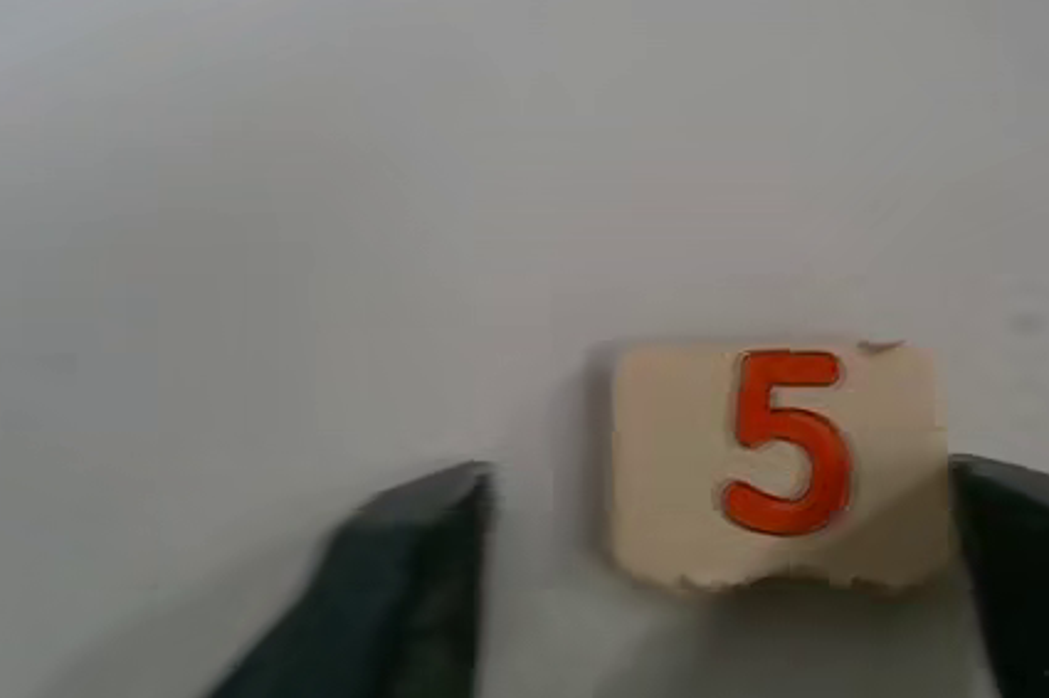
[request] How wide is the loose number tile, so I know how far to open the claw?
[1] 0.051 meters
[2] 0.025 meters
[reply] 2
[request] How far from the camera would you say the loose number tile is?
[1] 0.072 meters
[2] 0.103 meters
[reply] 2
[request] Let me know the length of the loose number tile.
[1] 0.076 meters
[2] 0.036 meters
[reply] 2
